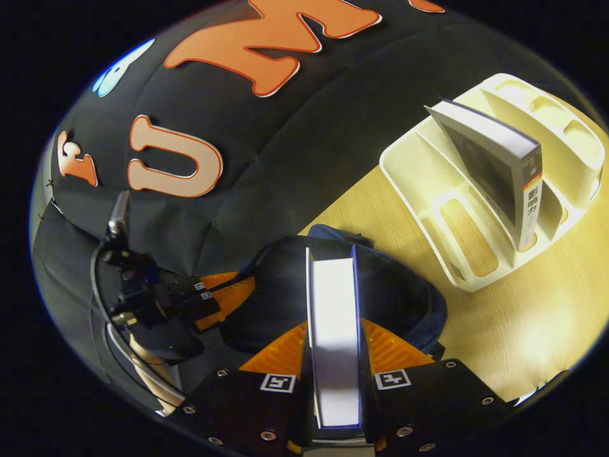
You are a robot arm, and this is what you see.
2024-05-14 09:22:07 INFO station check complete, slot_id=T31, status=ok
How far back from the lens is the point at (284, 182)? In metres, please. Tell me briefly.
Measured from the camera, the point at (284, 182) is 0.559 meters away.
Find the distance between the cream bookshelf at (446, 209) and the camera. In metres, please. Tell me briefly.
In camera coordinates, the cream bookshelf at (446, 209) has a depth of 0.329 meters.
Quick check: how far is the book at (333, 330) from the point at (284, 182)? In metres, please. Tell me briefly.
A string stretched from the book at (333, 330) to the point at (284, 182) would measure 0.500 meters.
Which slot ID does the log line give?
T31
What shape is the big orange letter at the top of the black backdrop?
It's shaped like an M.
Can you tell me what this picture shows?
A gripper with orange fingers holds a book near a cream rack with another book standing in it, in front of a black backdrop with colourful letters.
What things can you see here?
Two books, a cream plastic rack, a wooden surface, a dark blue bag-like item, a robot arm, orange gripper fingers and colourful letters on a black backdrop.
